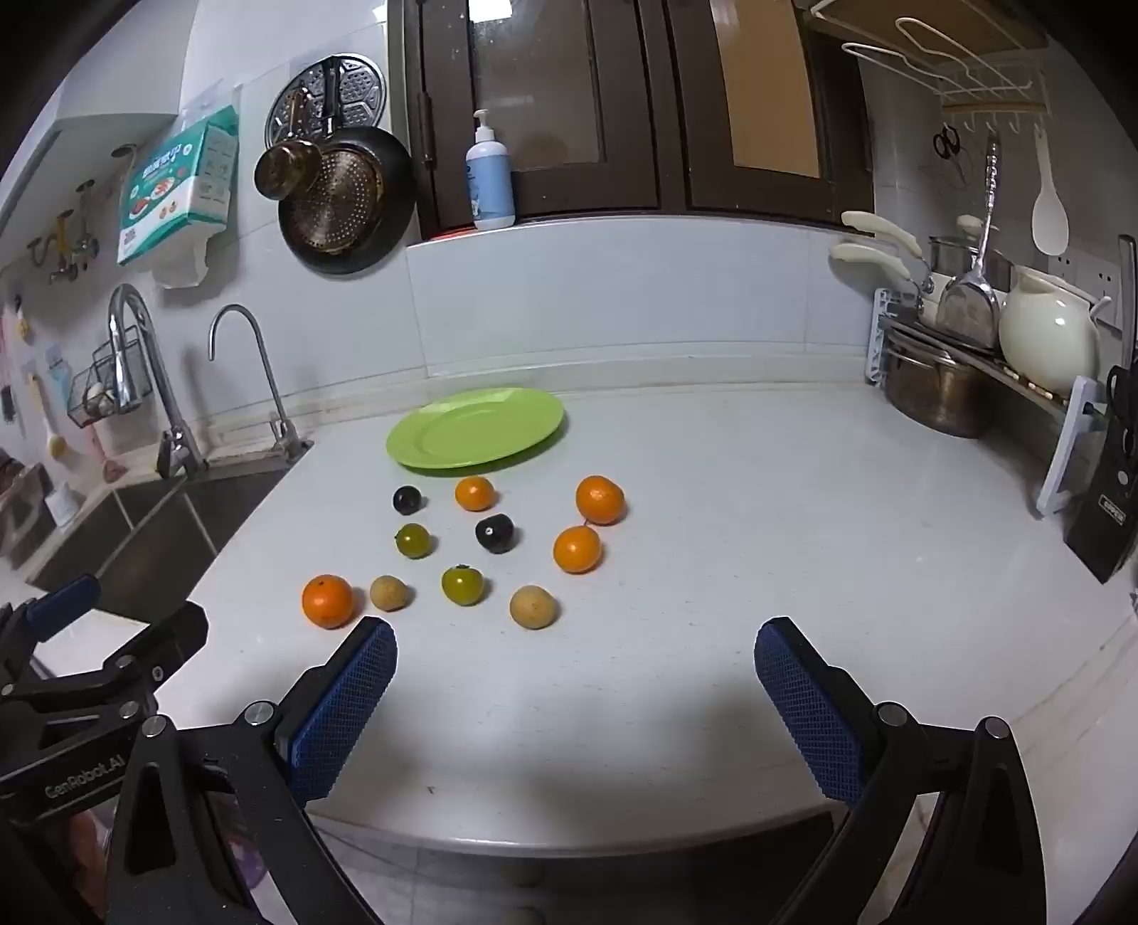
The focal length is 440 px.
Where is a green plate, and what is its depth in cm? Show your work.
Position in the image: (475, 429)
Endpoints: (387, 450), (564, 408)
Apparent span = √((564 - 387)² + (450 - 408)²) = 182 px
Actual span ≈ 22.1 cm
Depth = focal length · actual span / apparent span = 440 · 22.1 / 182 = 53.4 cm
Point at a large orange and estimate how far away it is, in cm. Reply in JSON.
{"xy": [328, 602], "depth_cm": 26.8}
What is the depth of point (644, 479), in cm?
41.8
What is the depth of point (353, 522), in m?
0.396
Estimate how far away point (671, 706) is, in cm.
21.9
